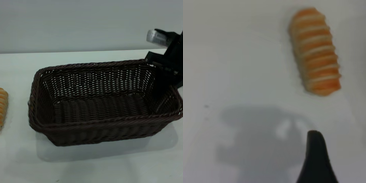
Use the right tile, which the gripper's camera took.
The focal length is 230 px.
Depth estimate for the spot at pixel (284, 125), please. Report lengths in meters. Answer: 0.384 m
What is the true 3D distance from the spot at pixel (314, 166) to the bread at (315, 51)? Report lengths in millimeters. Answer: 293 mm
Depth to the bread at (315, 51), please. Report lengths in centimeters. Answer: 36.5 cm
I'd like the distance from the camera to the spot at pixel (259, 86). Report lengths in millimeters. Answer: 392 mm
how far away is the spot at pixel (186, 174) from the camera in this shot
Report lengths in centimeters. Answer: 36.1 cm
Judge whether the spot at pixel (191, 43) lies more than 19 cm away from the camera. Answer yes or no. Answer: Yes
